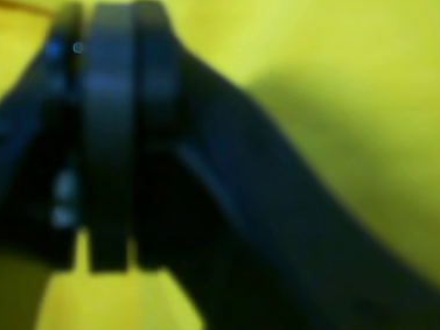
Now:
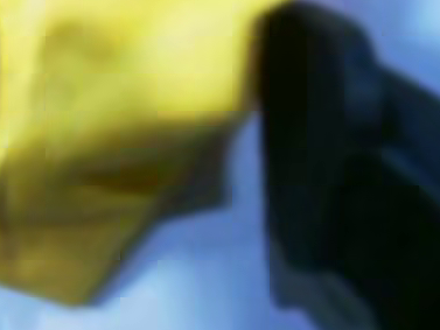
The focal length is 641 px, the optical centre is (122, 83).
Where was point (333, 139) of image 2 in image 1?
on the gripper
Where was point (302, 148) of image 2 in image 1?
on the gripper
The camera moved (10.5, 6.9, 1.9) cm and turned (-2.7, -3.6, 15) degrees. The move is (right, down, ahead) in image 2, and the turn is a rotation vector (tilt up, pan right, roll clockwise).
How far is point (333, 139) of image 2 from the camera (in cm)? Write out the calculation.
Same point in image 1: it moves with the camera, so can't triangulate
Depth by eye ≈ 8.3 cm
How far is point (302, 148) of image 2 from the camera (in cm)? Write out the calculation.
Same point in image 1: it moves with the camera, so can't triangulate
Depth by eye ≈ 9.3 cm
